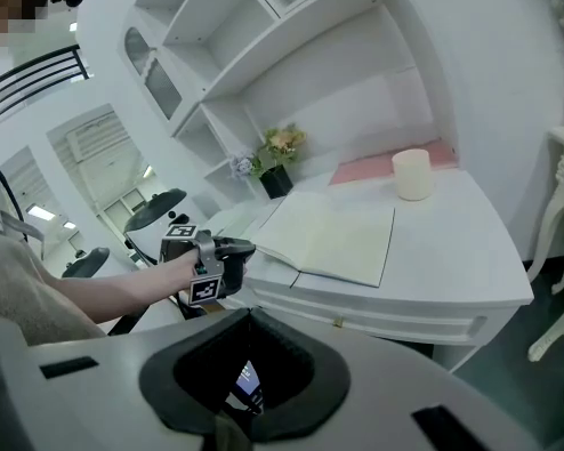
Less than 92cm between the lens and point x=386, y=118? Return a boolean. True
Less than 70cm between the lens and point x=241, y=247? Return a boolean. True
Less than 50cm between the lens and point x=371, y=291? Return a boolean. True
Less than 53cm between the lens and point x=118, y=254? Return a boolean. False
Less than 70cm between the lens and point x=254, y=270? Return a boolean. True
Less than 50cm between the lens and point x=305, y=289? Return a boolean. True
